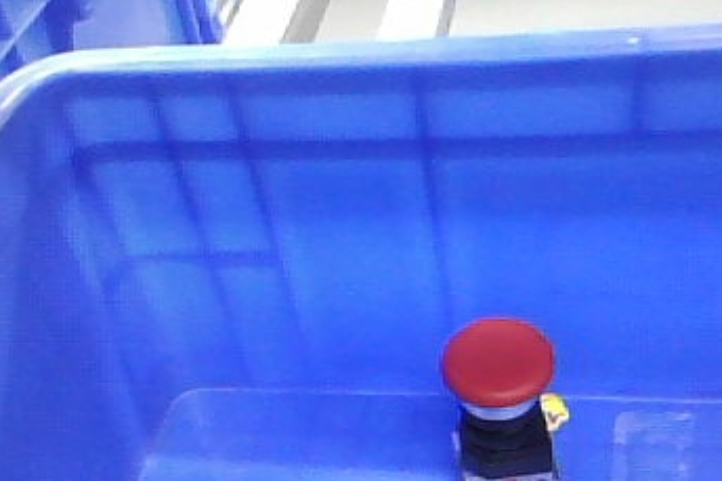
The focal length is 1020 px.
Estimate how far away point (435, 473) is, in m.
0.404
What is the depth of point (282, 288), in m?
0.400
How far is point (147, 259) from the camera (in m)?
0.400
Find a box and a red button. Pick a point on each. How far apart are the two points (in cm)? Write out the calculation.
Box: at (133, 347), depth ≈ 41.4 cm
Red button: at (500, 358), depth ≈ 34.0 cm
Gap across the image ≈ 14.0 cm
Depth gap = 41.4 - 34.0 = 7.4 cm
Total distance = √(gap across the image² + depth gap²) = √(14.0² + 7.4²) = 15.8 cm
